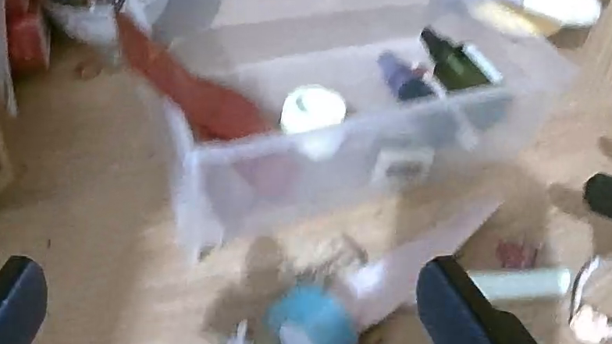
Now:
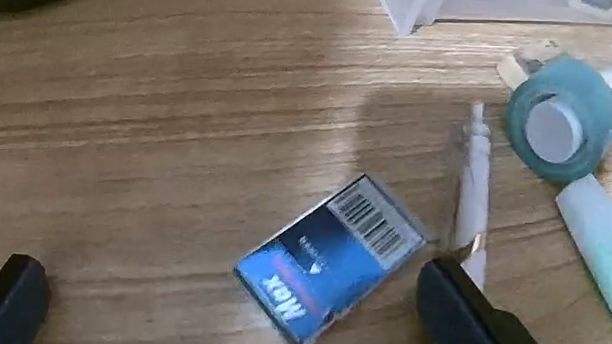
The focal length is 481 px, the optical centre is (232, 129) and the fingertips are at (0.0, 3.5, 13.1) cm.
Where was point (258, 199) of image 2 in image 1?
out of view
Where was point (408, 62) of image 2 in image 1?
[193, 289]
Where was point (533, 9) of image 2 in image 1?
[336, 198]
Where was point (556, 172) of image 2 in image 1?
out of view
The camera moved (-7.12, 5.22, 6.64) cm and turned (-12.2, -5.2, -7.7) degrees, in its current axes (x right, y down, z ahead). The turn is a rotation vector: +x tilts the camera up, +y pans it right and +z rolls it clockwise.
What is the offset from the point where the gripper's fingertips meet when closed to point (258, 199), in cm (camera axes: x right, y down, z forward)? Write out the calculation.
In image 1: out of view, so can't triangulate
Depth by eye ≈ 13.5 cm
Right of the camera = (x − centre x) × depth / focal length = (258 − 232) × 13.5 / 481 = 0.7 cm
Down from the camera = (y − centre y) × depth / focal length = (199 − 129) × 13.5 / 481 = 2.0 cm
Offset = (right, down, depth) − fingertips = (0.7, 2.0, 13.5) − (0.0, 3.5, 13.1) = (0.7, -1.5, 0.4) cm
Between the fingers? maybe
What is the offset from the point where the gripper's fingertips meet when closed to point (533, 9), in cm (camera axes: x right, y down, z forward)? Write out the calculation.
In image 1: (336, 198)
Lens distortion: too large to triangulate
Depth by eye ≈ 18.6 cm
Right of the camera ≈ 14.0 cm
Down from the camera ≈ -5.5 cm
Offset = (right, down, depth) − fingertips = (14.0, -5.5, 18.6) − (0.0, 3.5, 13.1) = (14.0, -9.0, 5.5) cm
Between the fingers? no
